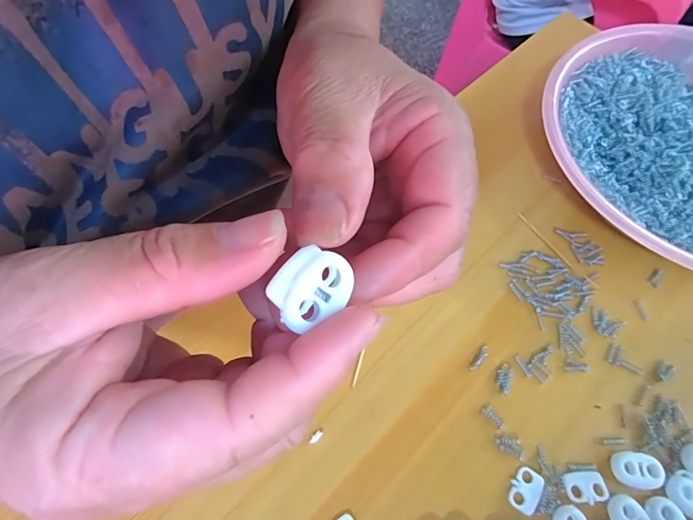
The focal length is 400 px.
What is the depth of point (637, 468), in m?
0.181
